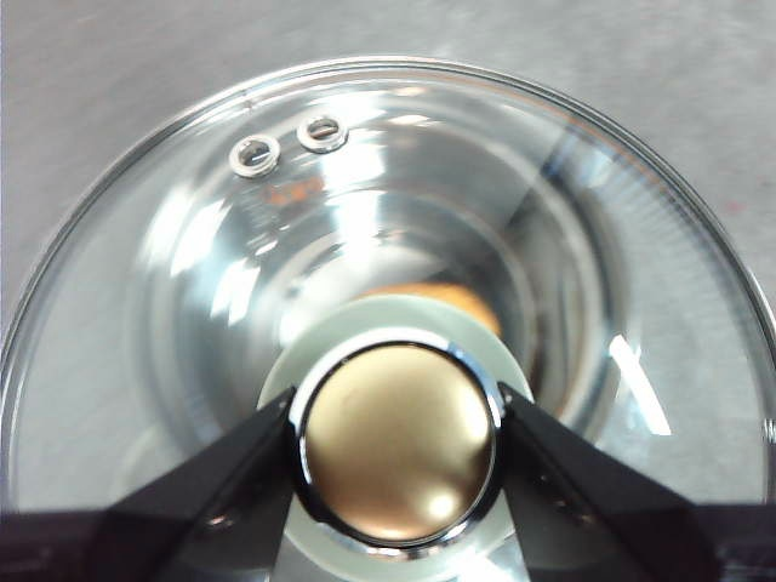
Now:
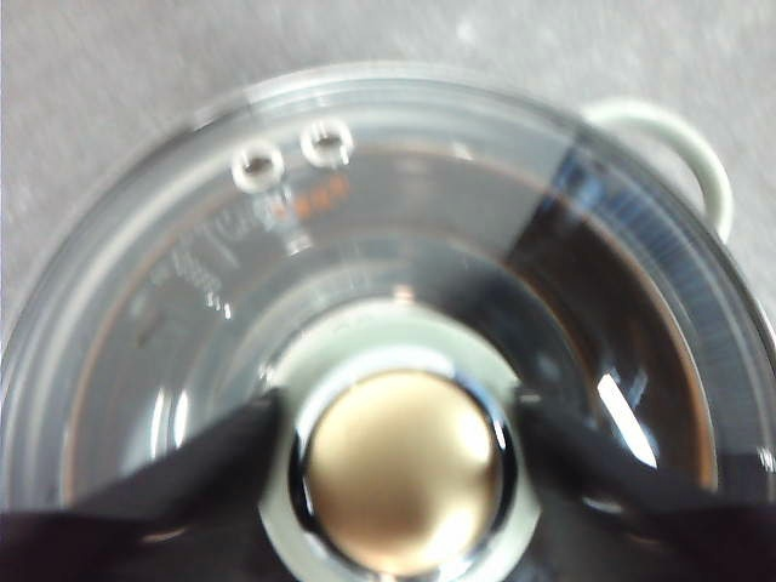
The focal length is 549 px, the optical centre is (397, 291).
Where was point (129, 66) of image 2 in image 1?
[190, 80]
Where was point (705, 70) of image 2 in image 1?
[624, 84]
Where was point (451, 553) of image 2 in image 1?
on the gripper
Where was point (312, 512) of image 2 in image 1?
on the gripper
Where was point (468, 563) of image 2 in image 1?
on the gripper
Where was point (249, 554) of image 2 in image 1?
on the gripper
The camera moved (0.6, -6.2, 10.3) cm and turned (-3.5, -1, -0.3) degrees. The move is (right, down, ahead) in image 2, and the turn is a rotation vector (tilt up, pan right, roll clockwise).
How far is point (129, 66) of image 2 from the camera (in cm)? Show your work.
In image 1: (190, 80)
Lens distortion: small
Corrected for the turn = (190, 80) rotated by (3.5, 1, 0.3) degrees = (197, 41)
Shift in x = 197 - 129 = 68 px
Pixels from centre = 197 - 397 = -200 px
Depth = (focal length * move right - pixels from centre * move ahead) / shift = (549 * 0.6 - (-200) * 10.3) / 68 = (329.4 - (-2060)) / 68 = 2389.4 / 68 = 35.1 cm
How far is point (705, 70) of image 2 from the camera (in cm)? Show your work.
In image 1: (624, 84)
Lens distortion: small
Corrected for the turn = (624, 84) rotated by (3.5, 1, 0.3) degrees = (643, 44)
Shift in x = 643 - 705 = -62 px
Pixels from centre = 643 - 397 = 246 px
Depth = (focal length * move right - pixels from centre * move ahead) / shift = (549 * 0.6 - 246 * 10.3) / (-62) = (329.4 - 2533.8) / (-62) = -2204.4 / (-62) = 35.6 cm
